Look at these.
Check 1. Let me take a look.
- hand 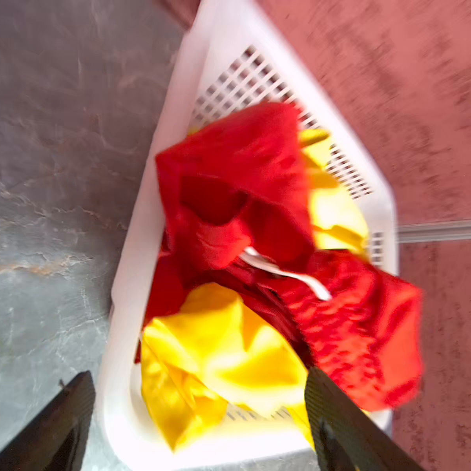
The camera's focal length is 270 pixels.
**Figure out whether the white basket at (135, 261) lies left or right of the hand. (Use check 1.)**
Left

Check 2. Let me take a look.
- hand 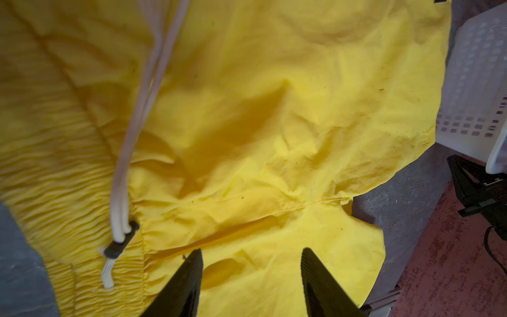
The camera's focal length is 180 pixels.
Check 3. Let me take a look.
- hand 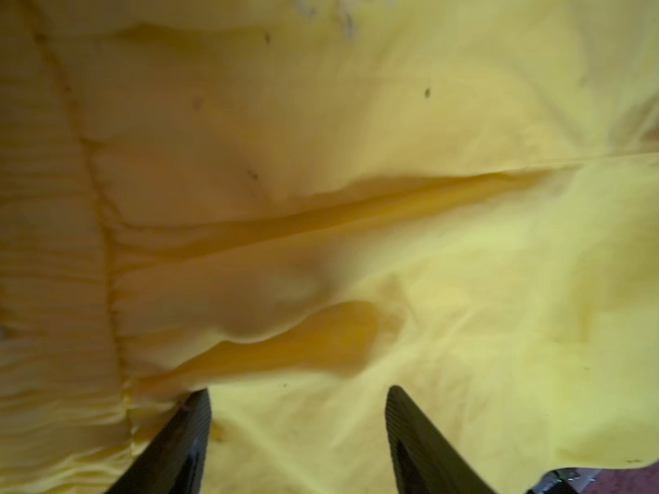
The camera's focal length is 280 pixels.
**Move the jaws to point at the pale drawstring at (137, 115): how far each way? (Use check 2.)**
Left by 75 mm, then up by 58 mm

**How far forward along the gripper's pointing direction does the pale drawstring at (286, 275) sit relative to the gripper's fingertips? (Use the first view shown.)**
87 mm

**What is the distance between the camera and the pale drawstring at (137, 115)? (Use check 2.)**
120 mm

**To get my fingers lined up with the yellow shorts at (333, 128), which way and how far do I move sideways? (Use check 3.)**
Right by 12 mm

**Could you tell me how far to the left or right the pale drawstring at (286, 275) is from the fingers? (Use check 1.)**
Right by 61 mm

